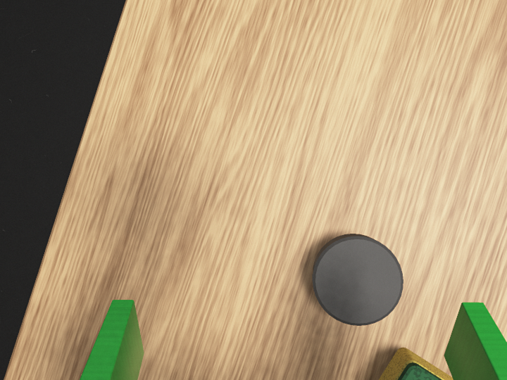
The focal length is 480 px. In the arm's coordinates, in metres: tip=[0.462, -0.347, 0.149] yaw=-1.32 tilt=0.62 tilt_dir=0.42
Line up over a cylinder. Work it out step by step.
Cylinder: at (357, 279)
Where the gripper would land if it went straight down: (303, 271)
Offset right in the image ≈ 0.024 m
Offset up in the image ≈ 0.000 m
Image right, in the arm's axes = (cos(yaw), sin(yaw)) = (cos(-1.32), sin(-1.32)) = (0.248, -0.969)
Image up, in the arm's axes = (-sin(yaw), cos(yaw)) = (0.969, 0.248)
Move = offset right × image right + offset up × image up = 0.024 × (0.248, -0.969) + 0.000 × (0.969, 0.248) = (0.006, -0.023) m
Target = tip + move = (0.462, -0.347) + (0.006, -0.023) = (0.468, -0.370) m
Distance to move = √(0.006² + (-0.023)²) = 0.024 m
Lined up to begin with (within 0.02 m)? 0.024 ≥ 0.02, so no
